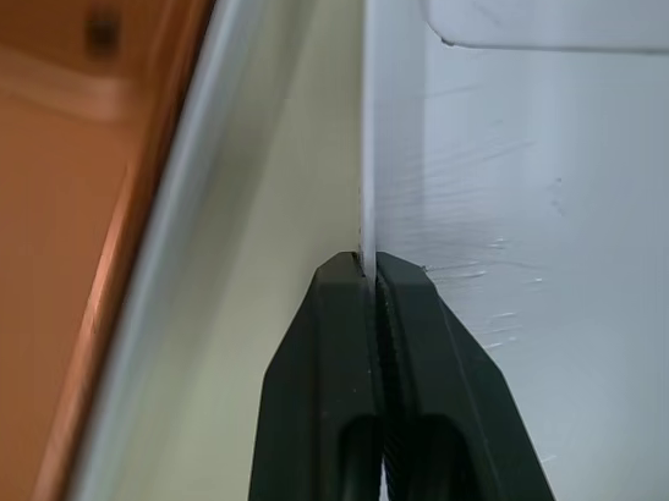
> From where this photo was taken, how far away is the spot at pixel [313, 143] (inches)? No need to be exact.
4
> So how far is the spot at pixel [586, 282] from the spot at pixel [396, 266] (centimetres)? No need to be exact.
5
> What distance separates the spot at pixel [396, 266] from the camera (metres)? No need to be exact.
0.08
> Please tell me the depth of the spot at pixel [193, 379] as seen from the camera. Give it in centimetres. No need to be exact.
11
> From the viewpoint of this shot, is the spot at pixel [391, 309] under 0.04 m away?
No
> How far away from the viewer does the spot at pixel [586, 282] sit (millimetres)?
109
